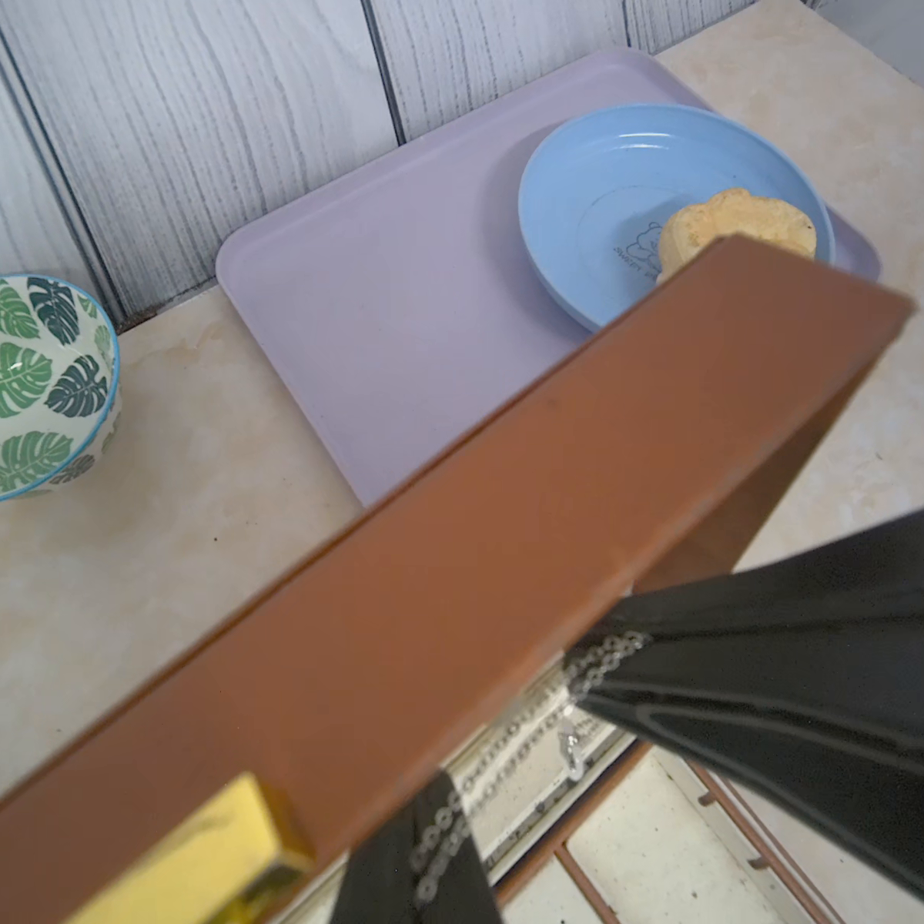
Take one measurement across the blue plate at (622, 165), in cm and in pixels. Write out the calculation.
Actual size ≈ 18.6 cm
Edge pixels: (524, 241), (792, 162)
Apparent size = √((792 − 524)² + (241 − 162)²) = 279 px
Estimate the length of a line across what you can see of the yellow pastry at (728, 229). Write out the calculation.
Actual size ≈ 8.9 cm
Edge pixels: (659, 241), (808, 217)
Apparent size = √((808 − 659)² + (241 − 217)²) = 151 px
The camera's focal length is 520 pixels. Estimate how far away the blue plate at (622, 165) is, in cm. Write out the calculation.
Depth = focal length × actual size / apparent size = 520 × 18.6 / 279 = 34.7 cm
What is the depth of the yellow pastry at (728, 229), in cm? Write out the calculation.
Depth = focal length × actual size / apparent size = 520 × 8.9 / 151 = 30.6 cm
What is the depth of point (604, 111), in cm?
37.0
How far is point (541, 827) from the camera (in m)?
0.191
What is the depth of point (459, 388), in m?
0.316
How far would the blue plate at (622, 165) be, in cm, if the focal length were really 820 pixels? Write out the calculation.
Depth = focal length × actual size / apparent size = 820 × 18.6 / 279 = 54.7 cm
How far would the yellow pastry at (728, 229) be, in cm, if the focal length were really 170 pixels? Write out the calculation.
Depth = focal length × actual size / apparent size = 170 × 8.9 / 151 = 10.0 cm
